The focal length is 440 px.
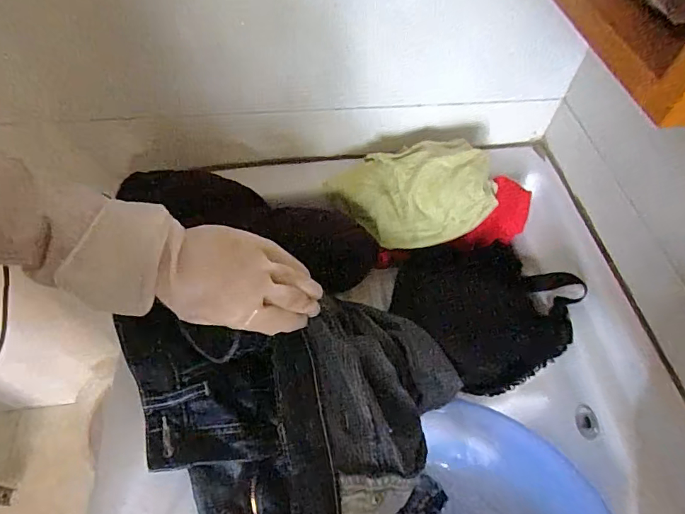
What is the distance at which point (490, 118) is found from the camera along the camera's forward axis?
0.557 m

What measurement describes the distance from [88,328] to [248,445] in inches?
25.22

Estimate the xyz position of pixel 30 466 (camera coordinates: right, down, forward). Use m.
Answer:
(-0.749, 0.504, 1.067)

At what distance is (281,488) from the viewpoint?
38.2cm

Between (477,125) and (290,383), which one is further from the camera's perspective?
(477,125)

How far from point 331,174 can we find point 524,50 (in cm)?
25.0

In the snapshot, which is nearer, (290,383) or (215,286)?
(215,286)

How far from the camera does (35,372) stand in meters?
1.033

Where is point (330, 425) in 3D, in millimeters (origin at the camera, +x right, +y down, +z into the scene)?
(-10, 134, 352)

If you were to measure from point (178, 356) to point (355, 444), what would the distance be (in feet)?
0.602

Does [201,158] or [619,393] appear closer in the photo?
[619,393]

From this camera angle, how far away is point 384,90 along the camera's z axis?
50.5 centimetres

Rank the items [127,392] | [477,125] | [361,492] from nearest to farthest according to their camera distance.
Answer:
[361,492] → [127,392] → [477,125]

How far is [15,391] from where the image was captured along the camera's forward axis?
43.46 inches

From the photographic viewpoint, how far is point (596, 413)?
1.490 feet

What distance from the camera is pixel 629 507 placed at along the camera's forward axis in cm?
40.4

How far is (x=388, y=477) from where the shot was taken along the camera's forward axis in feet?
1.089

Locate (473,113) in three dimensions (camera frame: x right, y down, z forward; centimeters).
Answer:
(16.2, -17.6, 54.7)

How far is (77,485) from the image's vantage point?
3.574 feet

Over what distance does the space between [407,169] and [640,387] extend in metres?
0.322

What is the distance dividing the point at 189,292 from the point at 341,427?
0.157 meters

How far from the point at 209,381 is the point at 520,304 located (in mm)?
343

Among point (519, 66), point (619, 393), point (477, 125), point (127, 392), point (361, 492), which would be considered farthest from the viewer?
point (477, 125)
